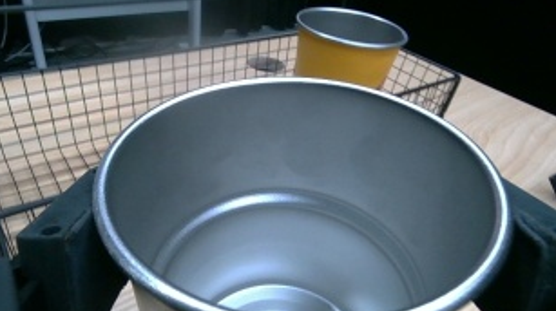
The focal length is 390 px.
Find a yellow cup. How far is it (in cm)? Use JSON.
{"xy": [352, 58], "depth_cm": 27.6}
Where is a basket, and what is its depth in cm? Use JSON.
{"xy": [15, 122], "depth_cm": 35.1}
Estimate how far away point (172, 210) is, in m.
0.100
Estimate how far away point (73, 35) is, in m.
2.032
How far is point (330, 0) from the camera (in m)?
1.410
